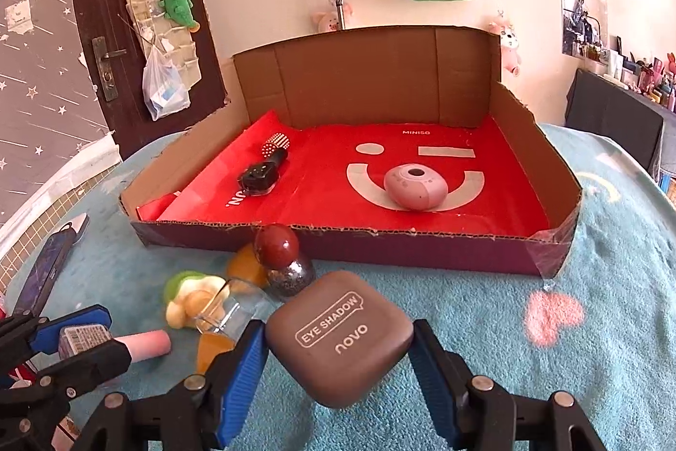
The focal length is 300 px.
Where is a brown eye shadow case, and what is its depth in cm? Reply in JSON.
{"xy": [337, 340], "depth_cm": 10.2}
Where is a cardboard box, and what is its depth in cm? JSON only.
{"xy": [385, 248], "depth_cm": 17.5}
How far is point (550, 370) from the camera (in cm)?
12.1
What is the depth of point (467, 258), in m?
0.167
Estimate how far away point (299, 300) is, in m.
0.115
